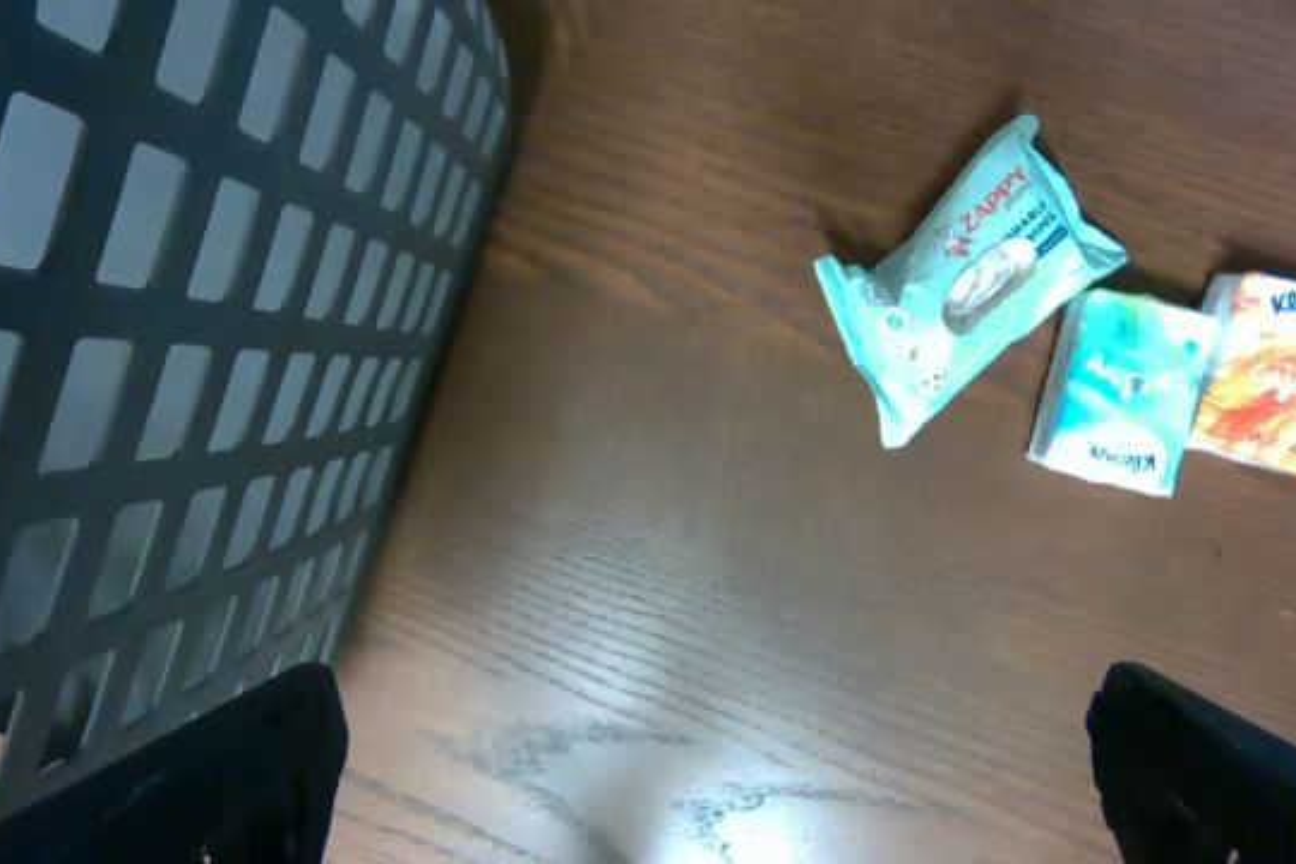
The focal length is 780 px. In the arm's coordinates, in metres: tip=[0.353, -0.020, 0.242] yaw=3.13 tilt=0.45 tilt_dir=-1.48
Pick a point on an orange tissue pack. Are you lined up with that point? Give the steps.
Orange tissue pack: pixel (1292, 344)
Where the gripper would land: (735, 506)
Error right in the picture: about 0.214 m
Error up in the picture: about 0.068 m
Picture right, in the arm's axes = (cos(yaw), sin(yaw)) = (cos(3.13), sin(3.13)) = (-1.000, 0.012)
Picture up, in the arm's axes = (-sin(yaw), cos(yaw)) = (-0.012, -1.000)
Move = error right * picture right + error up * picture up = 0.214 * (-1.000, 0.012) + 0.068 * (-0.012, -1.000) = (-0.215, -0.065) m
New position = tip + move = (0.353, -0.020) + (-0.215, -0.065) = (0.138, -0.085) m
Length of the move = sqrt((-0.215)^2 + (-0.065)^2) = 0.225 m
Lined up (within 0.02 m)? 0.225 >= 0.02, so no
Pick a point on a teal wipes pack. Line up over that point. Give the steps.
Teal wipes pack: pixel (1004, 255)
Where the gripper would land: (735, 506)
Error right in the picture: about 0.102 m
Error up in the picture: about 0.101 m
Picture right, in the arm's axes = (cos(yaw), sin(yaw)) = (cos(3.13), sin(3.13)) = (-1.000, 0.012)
Picture up, in the arm's axes = (-sin(yaw), cos(yaw)) = (-0.012, -1.000)
Move = error right * picture right + error up * picture up = 0.102 * (-1.000, 0.012) + 0.101 * (-0.012, -1.000) = (-0.103, -0.100) m
New position = tip + move = (0.353, -0.020) + (-0.103, -0.100) = (0.250, -0.120) m
Length of the move = sqrt((-0.103)^2 + (-0.100)^2) = 0.144 m
Lined up already (within 0.02 m)? 0.144 >= 0.02, so no
